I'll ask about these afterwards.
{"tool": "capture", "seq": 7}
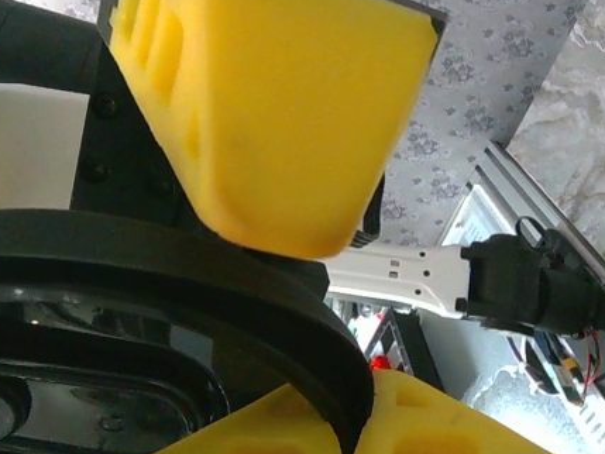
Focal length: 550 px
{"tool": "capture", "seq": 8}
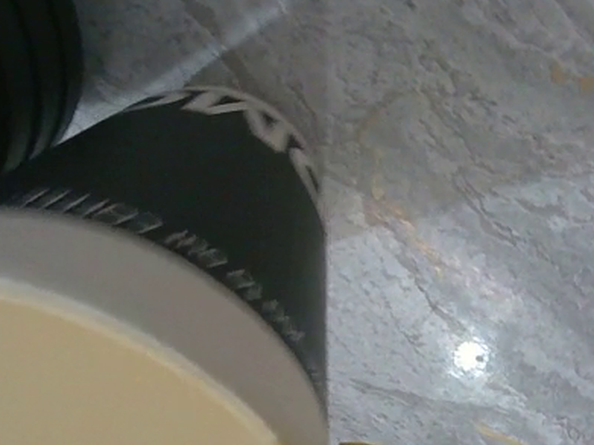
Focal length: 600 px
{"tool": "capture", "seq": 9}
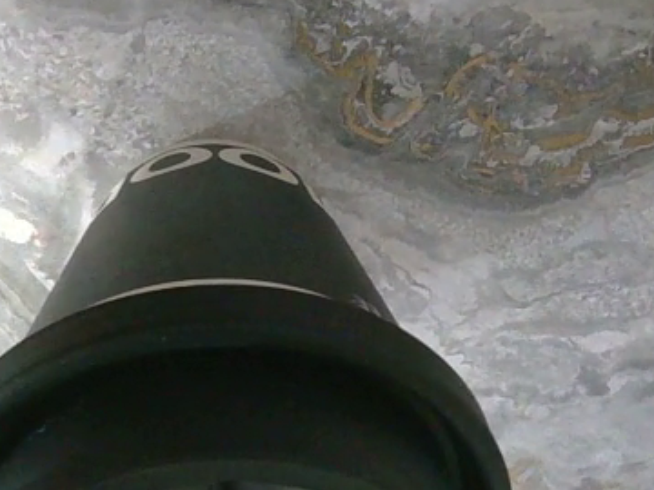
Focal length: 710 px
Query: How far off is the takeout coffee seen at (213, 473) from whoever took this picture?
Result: about 7.6 cm
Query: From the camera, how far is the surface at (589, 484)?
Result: about 26.8 cm
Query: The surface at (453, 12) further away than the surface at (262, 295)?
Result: yes
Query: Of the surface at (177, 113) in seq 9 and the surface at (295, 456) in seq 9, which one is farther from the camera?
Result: the surface at (177, 113) in seq 9
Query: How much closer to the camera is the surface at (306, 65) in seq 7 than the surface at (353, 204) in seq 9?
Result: 14.0 cm
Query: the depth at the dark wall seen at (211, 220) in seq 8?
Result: about 9.0 cm
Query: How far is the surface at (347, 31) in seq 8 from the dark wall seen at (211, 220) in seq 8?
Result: about 8.3 cm
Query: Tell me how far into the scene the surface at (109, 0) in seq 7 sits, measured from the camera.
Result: about 10.8 cm
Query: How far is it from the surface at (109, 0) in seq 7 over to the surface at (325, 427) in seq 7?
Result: about 8.8 cm
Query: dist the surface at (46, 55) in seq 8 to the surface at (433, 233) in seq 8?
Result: about 11.0 cm
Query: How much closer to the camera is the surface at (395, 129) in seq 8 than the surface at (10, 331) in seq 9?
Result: 4.3 cm
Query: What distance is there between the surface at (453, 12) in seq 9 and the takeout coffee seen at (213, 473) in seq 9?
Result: about 14.0 cm
